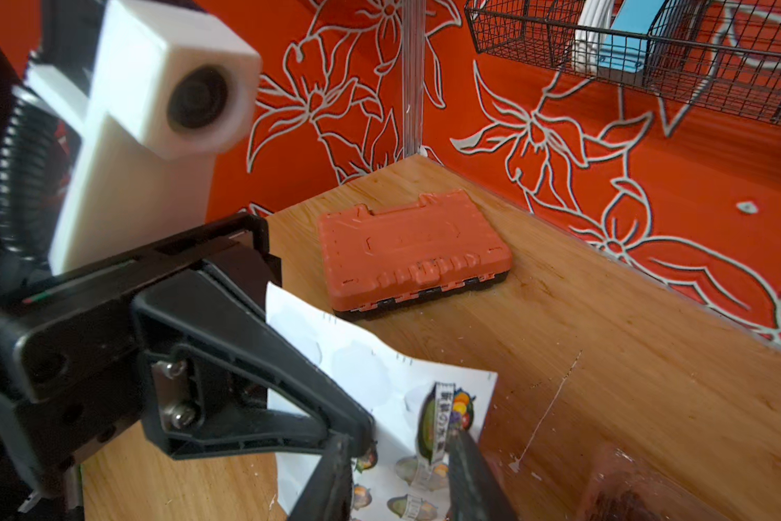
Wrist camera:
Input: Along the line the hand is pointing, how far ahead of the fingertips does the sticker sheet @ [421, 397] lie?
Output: 15 millimetres
